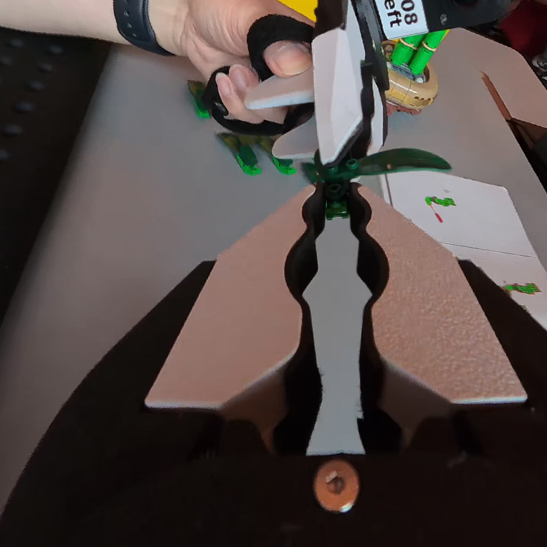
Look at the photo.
Determine whether the spot at 49,256 is positioned at a distance of less than 100 mm from the camera. Write 1 for yes and 0 for no.
=> 0
Let me check the distance from the spot at 282,180 to the spot at 347,413. Measure in mm. Reply in plain English.
=> 187 mm
quick check: the spot at 467,89 or the spot at 60,180 closer to cam? Reply in plain English.
=> The spot at 60,180, it seems.
how about the spot at 508,67, is it farther than 300 mm from the camera
Write 1 for yes and 0 for no.
=> 1
Where along the depth axis is the spot at 347,413, counting from the camera? Measure in mm. Reply in plain English.
=> Somewhere near 246 mm.
Please give distance of the spot at 60,180 from the spot at 508,67. Measure in mm. Reply in plain English.
=> Looks like 743 mm.
